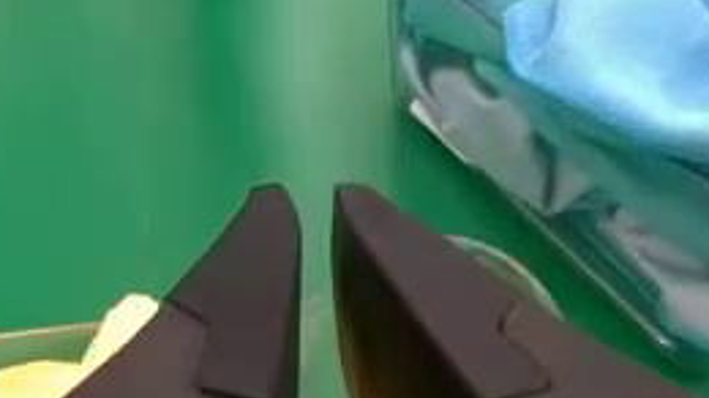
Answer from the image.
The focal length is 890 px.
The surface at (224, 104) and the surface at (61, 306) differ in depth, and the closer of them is the surface at (61, 306).
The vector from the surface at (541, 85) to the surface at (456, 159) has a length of fourteen centimetres.
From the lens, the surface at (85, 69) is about fifty-one centimetres away.
